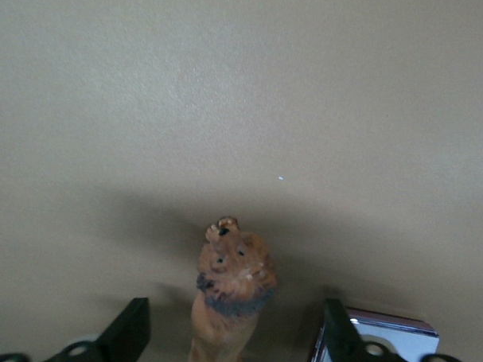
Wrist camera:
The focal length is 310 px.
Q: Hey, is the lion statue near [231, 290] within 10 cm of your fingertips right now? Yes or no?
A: yes
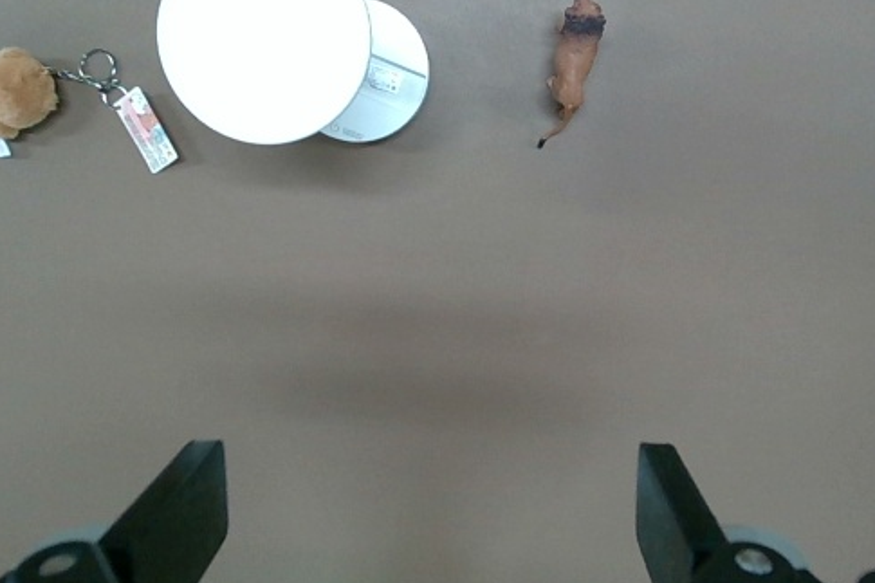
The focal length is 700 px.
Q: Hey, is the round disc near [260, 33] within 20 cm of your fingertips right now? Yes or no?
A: no
